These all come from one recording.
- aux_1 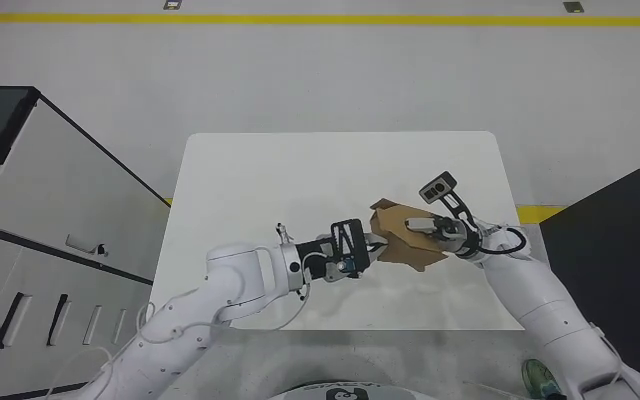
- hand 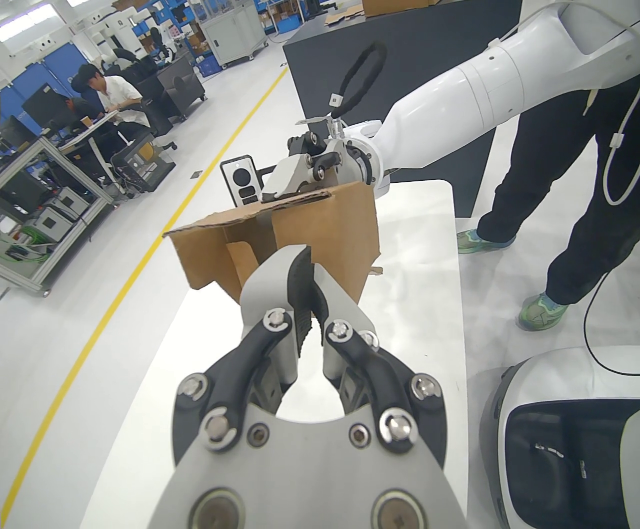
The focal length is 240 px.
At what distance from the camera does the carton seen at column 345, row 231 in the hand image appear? approx. 0.137 m
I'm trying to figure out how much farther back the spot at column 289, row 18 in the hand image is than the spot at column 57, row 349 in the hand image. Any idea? approx. 2.840 m
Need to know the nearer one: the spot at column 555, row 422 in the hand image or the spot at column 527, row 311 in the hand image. the spot at column 555, row 422 in the hand image
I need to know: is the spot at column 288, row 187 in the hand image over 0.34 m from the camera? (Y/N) N
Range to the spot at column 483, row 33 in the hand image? approx. 0.625 m
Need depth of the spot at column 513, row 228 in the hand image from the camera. approx. 0.957 m
